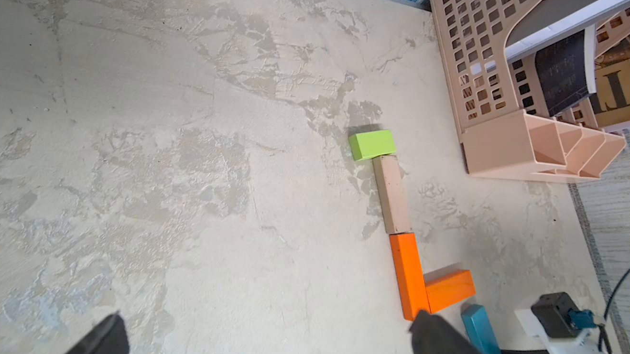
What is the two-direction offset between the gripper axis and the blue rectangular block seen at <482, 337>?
right by 9.9 in; down by 11.5 in
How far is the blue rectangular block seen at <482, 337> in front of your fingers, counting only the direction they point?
7.8 in
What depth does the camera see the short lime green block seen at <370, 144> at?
15.5 in
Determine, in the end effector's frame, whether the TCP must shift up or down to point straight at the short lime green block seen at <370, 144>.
down
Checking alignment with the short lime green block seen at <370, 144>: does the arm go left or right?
right
